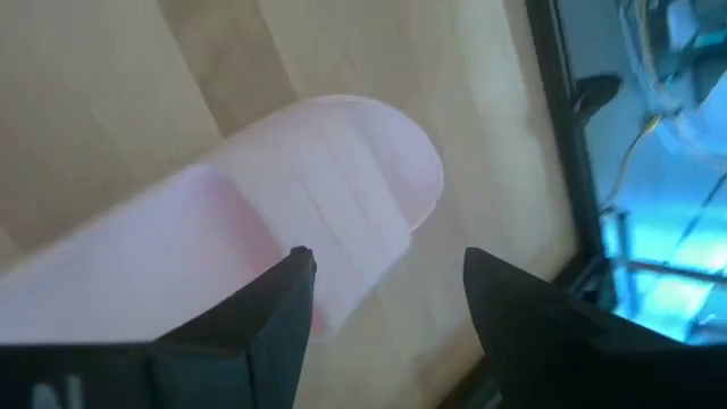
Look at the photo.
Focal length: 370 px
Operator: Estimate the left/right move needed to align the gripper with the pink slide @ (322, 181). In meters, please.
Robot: 0.031 meters to the left
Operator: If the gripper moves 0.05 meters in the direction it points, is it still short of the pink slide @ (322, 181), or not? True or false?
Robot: True
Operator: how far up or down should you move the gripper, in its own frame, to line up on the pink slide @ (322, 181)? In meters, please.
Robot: 0.002 meters up
